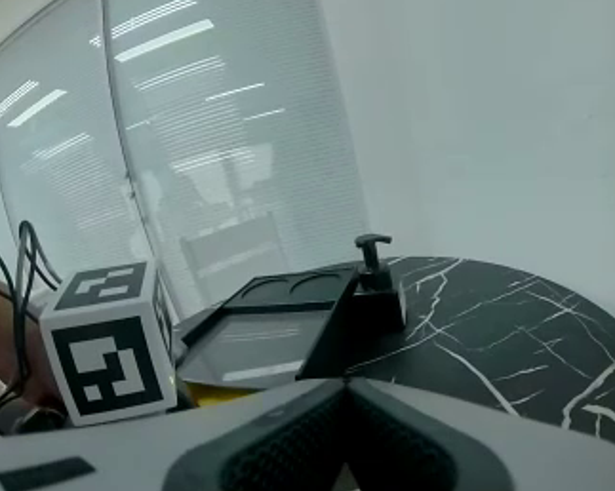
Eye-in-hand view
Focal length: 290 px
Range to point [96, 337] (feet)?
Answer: 0.5
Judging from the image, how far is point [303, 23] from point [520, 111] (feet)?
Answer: 3.6
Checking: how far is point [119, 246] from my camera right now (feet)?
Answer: 4.8
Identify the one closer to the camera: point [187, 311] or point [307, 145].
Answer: point [307, 145]
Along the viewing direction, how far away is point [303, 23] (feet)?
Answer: 3.6
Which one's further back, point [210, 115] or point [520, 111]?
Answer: point [210, 115]
